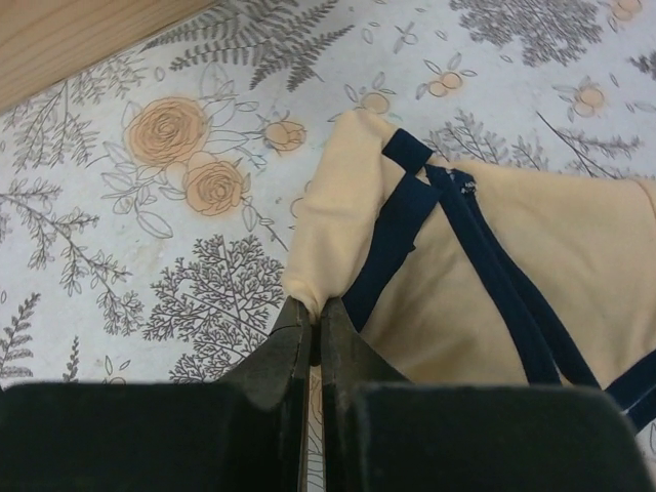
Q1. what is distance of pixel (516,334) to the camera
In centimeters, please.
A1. 14.1

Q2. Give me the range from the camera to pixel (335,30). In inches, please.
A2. 8.7

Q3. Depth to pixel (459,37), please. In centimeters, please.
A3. 21.4

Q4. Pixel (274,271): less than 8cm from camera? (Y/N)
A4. N.

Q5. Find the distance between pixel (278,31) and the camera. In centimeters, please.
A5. 22.5

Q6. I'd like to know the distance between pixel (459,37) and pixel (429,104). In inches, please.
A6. 1.7

